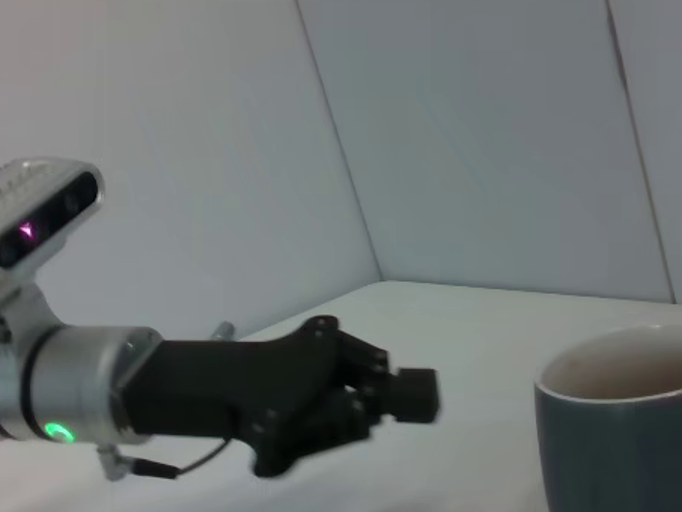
Operator: From the camera, how far is the spot at (136, 336)? Reply in plain English.
Robot: From the viewpoint of this photo, the spot at (136, 336) is 43.3 cm away.
Operator: Camera-to-spot at (366, 268) range? Reply in plain English.
Robot: The depth of the spot at (366, 268) is 98.4 cm.
Operator: Depth-wise, the spot at (85, 229) or the spot at (621, 190): which comes first? Reply in plain English.
Robot: Of the spot at (621, 190) and the spot at (85, 229), the one nearer the lens is the spot at (621, 190).
Operator: Give the depth of the spot at (508, 83) relative to the camera. Reply in plain English.
Robot: The camera depth at the spot at (508, 83) is 71.1 cm.
Operator: I want to know how far the spot at (621, 190) is from the spot at (366, 268). Reply in plain English.
Robot: As the crow flies, the spot at (621, 190) to the spot at (366, 268) is 37.7 cm.
